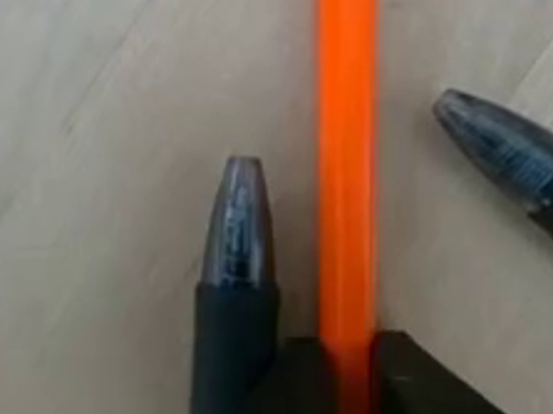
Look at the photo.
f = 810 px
What's the as-the-crow-flies distance from the surface at (455, 174) to the surface at (308, 261)? Answer in a sentence. The distance of the surface at (455, 174) from the surface at (308, 261) is about 2.1 cm.
What's the as-the-crow-flies distance from the surface at (544, 192) to the surface at (88, 53)? Answer in a sentence. The distance of the surface at (544, 192) from the surface at (88, 53) is about 5.6 cm.
What's the as-the-crow-flies distance from the surface at (130, 278) to the surface at (531, 288)? Answer in a sentence. The distance of the surface at (130, 278) from the surface at (531, 288) is about 5.1 cm.
what is distance of the surface at (393, 306) to the camera
Answer in a sentence. Seen from the camera, the surface at (393, 306) lies at a depth of 10.1 cm.
Could you estimate how far the surface at (308, 261) is from the camera? Answer in a sentence. The distance between the lens and the surface at (308, 261) is 10.0 cm.
